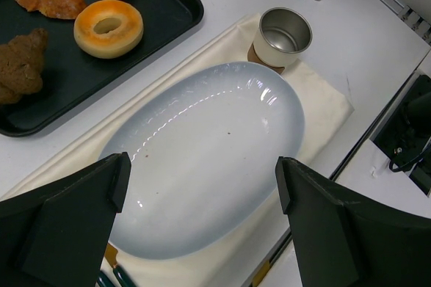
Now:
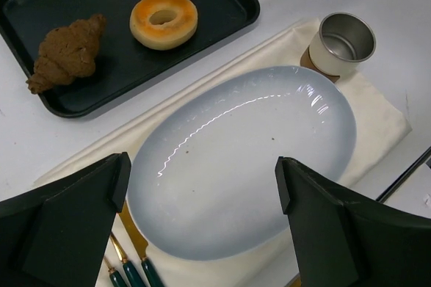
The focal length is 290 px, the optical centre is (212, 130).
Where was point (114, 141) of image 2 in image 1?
[72, 154]
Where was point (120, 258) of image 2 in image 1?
hidden
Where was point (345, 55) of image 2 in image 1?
[287, 47]
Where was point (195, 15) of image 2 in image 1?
[140, 21]
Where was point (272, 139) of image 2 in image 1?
[228, 133]
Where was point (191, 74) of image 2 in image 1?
[143, 79]
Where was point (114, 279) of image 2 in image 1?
out of view
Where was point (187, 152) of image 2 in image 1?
[147, 156]
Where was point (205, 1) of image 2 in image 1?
[149, 6]
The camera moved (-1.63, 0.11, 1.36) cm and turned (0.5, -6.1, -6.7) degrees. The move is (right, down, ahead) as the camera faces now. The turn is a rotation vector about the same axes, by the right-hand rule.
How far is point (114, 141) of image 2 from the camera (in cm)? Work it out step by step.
Match in image 1: (72, 154)
Lens distortion: small
Corrected for the turn = (72, 154) rotated by (-0.5, 6.1, 6.7) degrees = (106, 141)
Parallax in x = 106 - 114 = -8 px, too small to triangulate
Depth ≈ 36.1 cm
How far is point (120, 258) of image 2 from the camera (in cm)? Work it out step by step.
Match in image 1: hidden, so can't triangulate
Depth ≈ 32.1 cm
